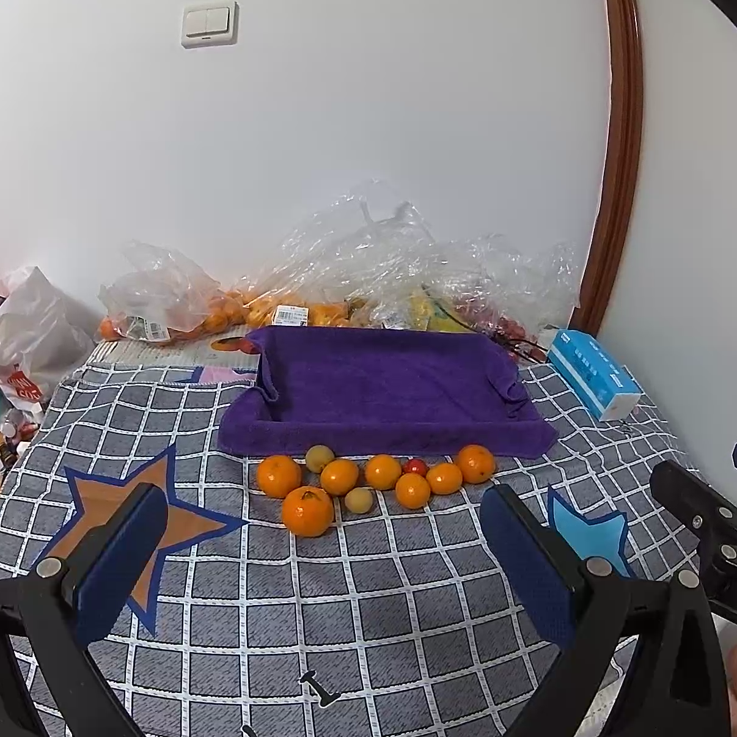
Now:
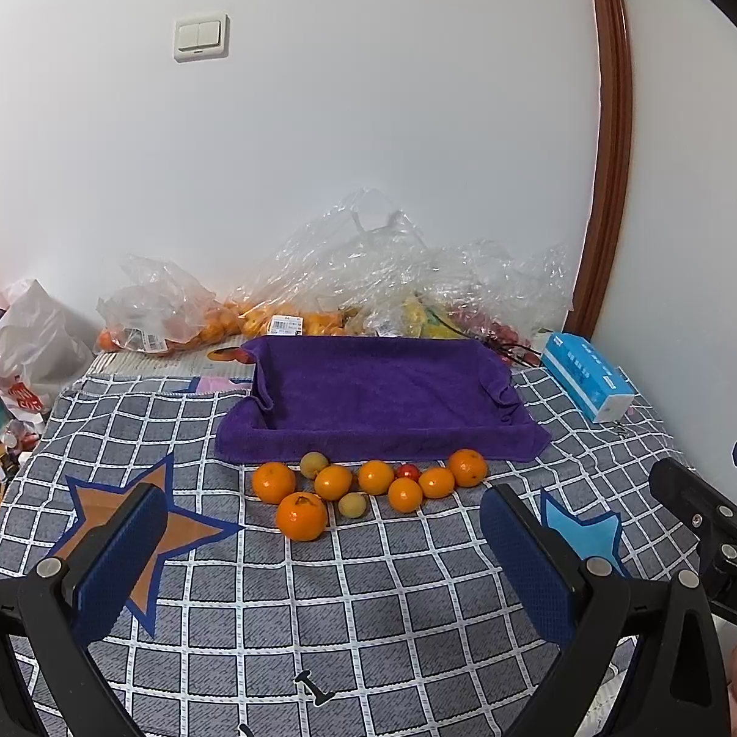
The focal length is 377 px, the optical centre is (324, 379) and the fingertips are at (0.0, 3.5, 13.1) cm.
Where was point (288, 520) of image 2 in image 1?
[293, 515]
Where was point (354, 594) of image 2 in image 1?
[361, 592]
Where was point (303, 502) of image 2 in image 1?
[309, 496]
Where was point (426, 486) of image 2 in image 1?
[434, 482]
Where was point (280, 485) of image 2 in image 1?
[286, 479]
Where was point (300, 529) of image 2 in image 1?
[306, 524]
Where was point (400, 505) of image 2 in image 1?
[407, 501]
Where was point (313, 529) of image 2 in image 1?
[319, 525]
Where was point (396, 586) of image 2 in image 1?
[403, 585]
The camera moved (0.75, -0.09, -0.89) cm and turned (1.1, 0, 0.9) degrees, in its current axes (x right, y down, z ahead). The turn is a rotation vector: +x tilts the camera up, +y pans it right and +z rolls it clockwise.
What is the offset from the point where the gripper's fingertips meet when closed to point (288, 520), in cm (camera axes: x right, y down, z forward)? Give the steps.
Same point in image 1: (293, 515)
Lens distortion: small
Corrected for the turn = (293, 515) rotated by (-1.1, 0, -0.9) degrees = (295, 524)
Disparity in x = 295 - 288 = 7 px, too small to triangulate
Depth: about 29.4 cm
Right of the camera: about -3.0 cm
Down from the camera: about 11.6 cm
Offset = (right, down, depth) - fingertips = (-3.0, 11.6, 29.4) - (0.0, 3.5, 13.1) = (-3.0, 8.1, 16.3) cm
Is that point where the fingertips would close? no
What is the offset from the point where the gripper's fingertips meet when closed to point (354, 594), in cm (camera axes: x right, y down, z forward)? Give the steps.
Same point in image 1: (361, 592)
Lens distortion: too large to triangulate
Depth: about 25.9 cm
Right of the camera: about 2.4 cm
Down from the camera: about 16.7 cm
Offset = (right, down, depth) - fingertips = (2.4, 16.7, 25.9) - (0.0, 3.5, 13.1) = (2.4, 13.2, 12.8) cm
Is that point where the fingertips would close? no
